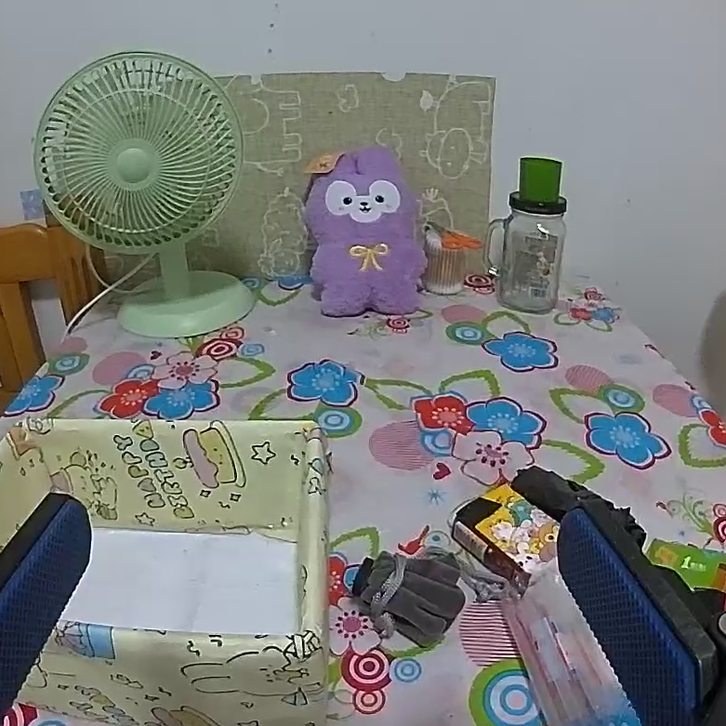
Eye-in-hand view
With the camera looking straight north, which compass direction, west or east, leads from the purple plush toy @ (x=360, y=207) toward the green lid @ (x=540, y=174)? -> east
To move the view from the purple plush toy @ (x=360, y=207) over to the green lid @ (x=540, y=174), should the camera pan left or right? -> right
